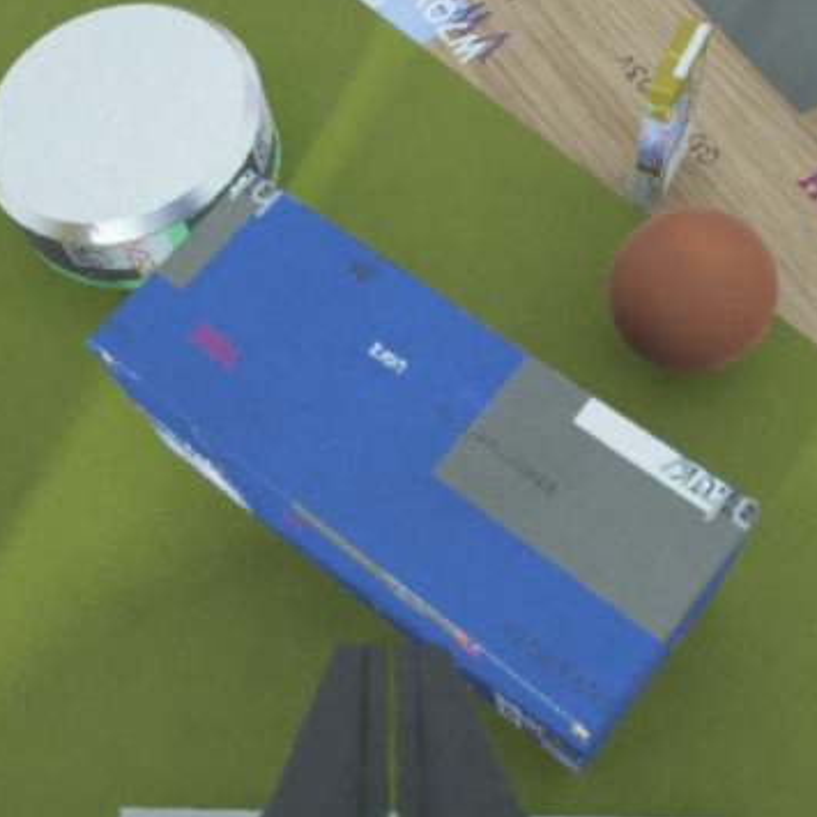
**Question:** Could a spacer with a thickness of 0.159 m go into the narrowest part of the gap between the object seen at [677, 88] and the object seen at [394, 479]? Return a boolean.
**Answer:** false

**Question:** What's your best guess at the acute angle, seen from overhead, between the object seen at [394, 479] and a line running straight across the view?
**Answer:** 39°

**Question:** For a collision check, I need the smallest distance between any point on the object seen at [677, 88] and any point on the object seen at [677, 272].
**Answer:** 0.017 m

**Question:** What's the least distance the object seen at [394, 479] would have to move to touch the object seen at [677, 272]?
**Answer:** 0.035 m

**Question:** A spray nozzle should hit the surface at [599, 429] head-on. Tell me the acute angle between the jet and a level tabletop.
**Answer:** 90°

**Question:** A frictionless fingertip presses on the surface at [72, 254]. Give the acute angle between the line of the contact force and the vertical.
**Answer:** 90°

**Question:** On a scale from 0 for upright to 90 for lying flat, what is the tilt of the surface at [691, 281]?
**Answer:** 65°

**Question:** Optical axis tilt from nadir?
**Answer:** 24°

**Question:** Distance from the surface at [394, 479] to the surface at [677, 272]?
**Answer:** 0.093 m

